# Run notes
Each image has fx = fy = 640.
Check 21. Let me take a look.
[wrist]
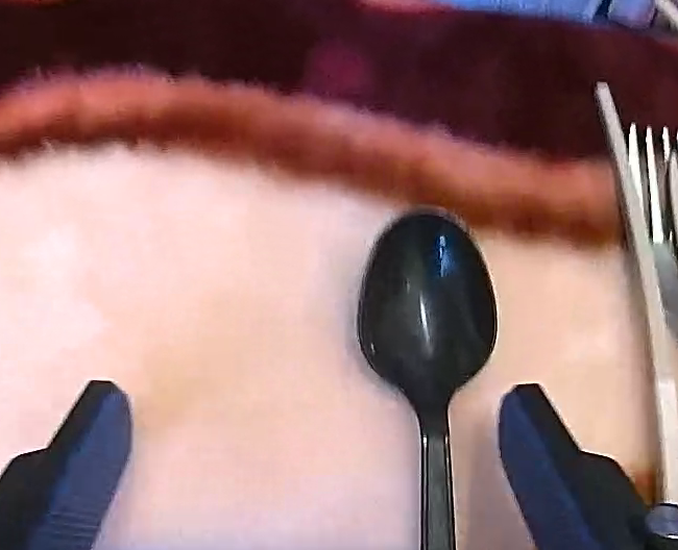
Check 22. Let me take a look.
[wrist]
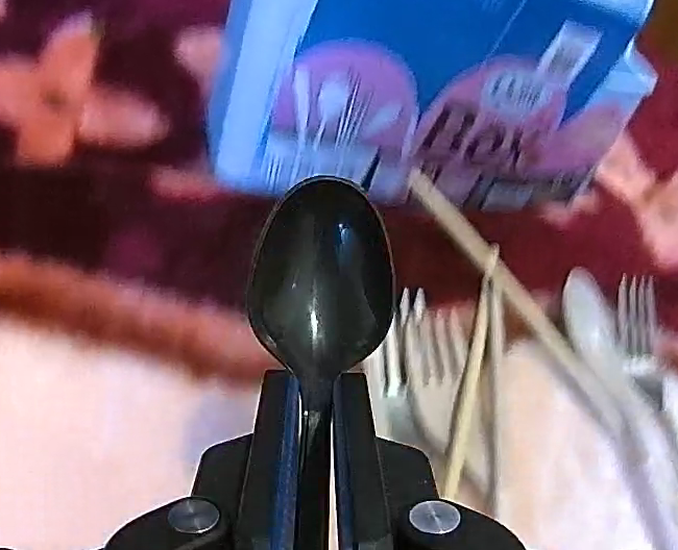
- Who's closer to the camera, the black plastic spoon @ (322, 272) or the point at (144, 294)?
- Looking at the black plastic spoon @ (322, 272) and the point at (144, 294), the camera sits closer to the black plastic spoon @ (322, 272).
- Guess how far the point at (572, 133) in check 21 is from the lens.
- From the look of it, the point at (572, 133) in check 21 is 17 cm from the camera.
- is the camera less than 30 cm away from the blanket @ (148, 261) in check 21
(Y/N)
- Y
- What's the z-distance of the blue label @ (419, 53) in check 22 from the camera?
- The blue label @ (419, 53) in check 22 appears at a camera distance of 21 cm.
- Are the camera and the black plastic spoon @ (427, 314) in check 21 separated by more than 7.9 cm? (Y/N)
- Y
